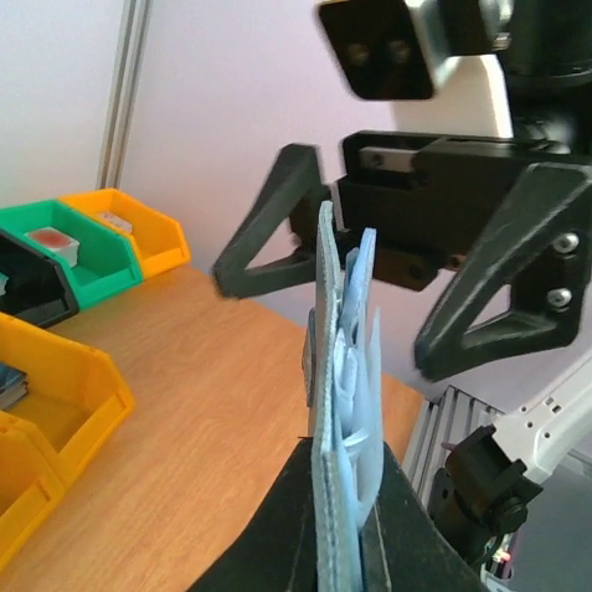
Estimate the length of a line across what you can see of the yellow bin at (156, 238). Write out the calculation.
True size ≈ 18.7 cm
Opposite edges: (97, 191), (178, 265)
Size in the image = √((178 − 97)² + (265 − 191)²) = 110 px
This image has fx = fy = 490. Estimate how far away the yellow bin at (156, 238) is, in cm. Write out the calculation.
Distance from the camera = focal length × true size / size in the image = 490 × 18.7 / 110 = 83.3 cm
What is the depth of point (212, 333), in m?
0.723
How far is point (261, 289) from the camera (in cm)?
20.5
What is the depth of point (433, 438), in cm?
70.4
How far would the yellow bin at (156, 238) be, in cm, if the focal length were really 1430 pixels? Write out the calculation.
Distance from the camera = focal length × true size / size in the image = 1430 × 18.7 / 110 = 243.1 cm
